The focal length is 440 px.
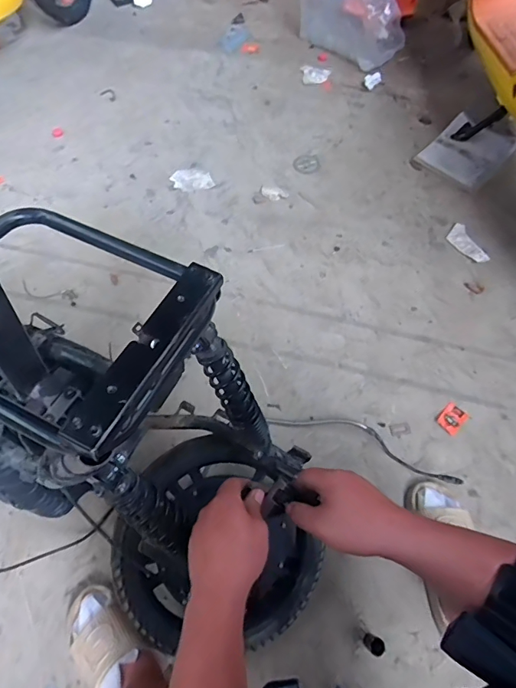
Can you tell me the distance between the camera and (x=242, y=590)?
1.281 ft

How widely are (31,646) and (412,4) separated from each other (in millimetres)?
2260

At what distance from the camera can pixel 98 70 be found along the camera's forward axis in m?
1.575

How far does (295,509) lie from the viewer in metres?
0.464

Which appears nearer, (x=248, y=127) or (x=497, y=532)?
(x=497, y=532)

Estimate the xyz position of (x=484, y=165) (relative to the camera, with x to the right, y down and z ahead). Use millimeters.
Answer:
(731, -573, 1406)

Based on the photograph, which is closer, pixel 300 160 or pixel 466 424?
pixel 466 424

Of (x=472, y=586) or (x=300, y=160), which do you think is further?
(x=300, y=160)

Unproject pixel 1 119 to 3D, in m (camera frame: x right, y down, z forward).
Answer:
(-0.878, -0.768, 1.497)

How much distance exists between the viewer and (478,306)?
116.7cm

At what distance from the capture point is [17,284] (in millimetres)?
1194

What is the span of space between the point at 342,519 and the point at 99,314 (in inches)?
35.83

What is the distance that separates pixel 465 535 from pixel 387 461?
0.579m

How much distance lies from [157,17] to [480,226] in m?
1.504

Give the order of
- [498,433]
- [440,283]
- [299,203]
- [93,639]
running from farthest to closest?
[299,203] > [440,283] > [498,433] > [93,639]

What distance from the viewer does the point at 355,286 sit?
117.8cm

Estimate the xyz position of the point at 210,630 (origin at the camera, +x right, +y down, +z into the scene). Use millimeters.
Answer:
(-41, 244, 372)

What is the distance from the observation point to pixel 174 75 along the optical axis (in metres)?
1.522

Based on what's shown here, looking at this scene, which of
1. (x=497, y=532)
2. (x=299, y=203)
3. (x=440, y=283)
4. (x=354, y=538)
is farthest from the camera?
(x=299, y=203)

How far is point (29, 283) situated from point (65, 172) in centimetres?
40.8

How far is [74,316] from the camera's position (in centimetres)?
114.0

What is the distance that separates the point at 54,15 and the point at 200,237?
1154 mm

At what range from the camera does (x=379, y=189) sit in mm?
1328
